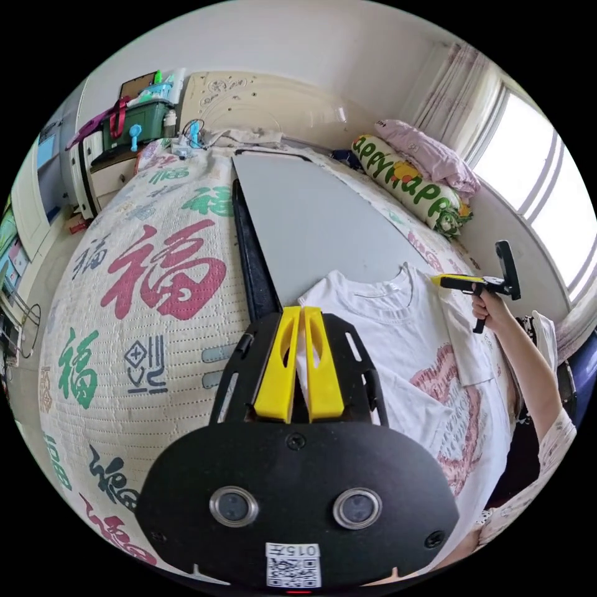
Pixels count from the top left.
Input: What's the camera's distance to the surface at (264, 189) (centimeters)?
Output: 71 centimeters
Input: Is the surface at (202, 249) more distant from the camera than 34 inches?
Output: No
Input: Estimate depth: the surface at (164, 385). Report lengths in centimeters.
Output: 26 centimeters
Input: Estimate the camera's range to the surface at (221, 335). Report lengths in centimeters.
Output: 35 centimeters
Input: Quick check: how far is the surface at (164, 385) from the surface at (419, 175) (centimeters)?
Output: 238 centimeters
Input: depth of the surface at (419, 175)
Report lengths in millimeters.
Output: 1272 millimeters
